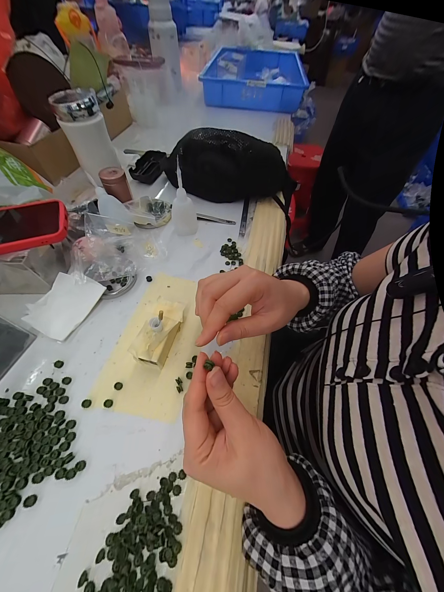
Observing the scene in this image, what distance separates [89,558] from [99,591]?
0.072 feet

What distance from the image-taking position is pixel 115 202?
0.368m

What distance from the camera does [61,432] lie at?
21.9 cm

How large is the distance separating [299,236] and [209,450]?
5.124 feet

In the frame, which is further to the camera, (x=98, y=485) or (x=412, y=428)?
(x=98, y=485)

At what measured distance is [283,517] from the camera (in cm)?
16.2

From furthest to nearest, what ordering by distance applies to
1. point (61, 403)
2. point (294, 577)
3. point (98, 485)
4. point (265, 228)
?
point (265, 228), point (61, 403), point (98, 485), point (294, 577)

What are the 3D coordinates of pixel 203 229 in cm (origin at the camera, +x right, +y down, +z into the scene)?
(-3.6, -13.0, 40.4)

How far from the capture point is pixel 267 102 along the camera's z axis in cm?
71.7

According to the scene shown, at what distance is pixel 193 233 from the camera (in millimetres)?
395

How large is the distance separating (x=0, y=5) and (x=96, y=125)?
19.4 centimetres

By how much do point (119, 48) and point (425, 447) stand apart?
1.312 metres

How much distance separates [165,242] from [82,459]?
1.007ft

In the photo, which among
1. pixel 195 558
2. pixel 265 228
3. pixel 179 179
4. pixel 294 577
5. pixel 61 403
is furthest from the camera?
pixel 265 228

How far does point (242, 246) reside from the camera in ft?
1.244

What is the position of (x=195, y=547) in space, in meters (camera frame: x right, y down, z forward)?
(-0.023, 0.217, 0.178)

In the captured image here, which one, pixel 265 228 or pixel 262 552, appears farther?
pixel 265 228

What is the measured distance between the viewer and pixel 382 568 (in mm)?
190

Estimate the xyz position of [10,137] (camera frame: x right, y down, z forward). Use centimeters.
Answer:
(-40.6, -30.3, 39.5)

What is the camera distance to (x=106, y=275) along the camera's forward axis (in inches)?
12.08

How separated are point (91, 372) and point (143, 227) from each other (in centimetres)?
26.5

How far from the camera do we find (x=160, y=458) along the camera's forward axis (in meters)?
0.214

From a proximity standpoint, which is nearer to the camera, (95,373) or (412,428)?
(412,428)
